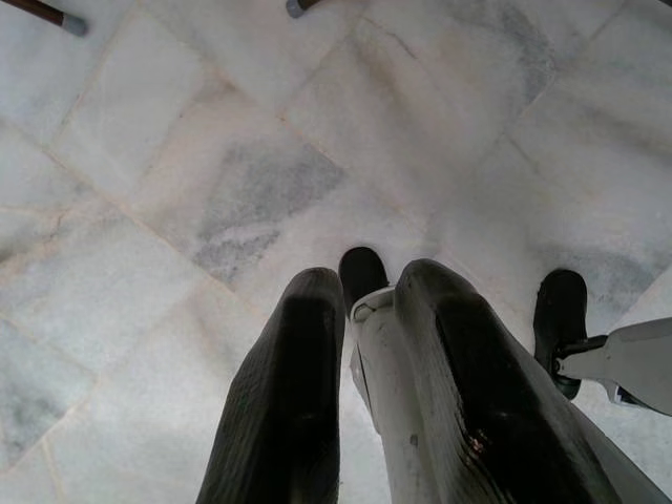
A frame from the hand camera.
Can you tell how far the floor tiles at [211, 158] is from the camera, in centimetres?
The distance between the lens and the floor tiles at [211, 158] is 63.5 cm.
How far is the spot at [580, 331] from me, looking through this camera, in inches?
Looking through the camera, the spot at [580, 331] is about 22.6 in away.
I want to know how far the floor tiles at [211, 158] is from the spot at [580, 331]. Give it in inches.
A straight line from the floor tiles at [211, 158] to the spot at [580, 331] would be 22.7 in long.
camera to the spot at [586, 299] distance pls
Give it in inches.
The estimated depth of the spot at [586, 299] from the camera is 24.5 in.
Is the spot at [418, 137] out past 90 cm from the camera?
nope
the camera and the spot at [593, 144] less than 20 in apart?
nope
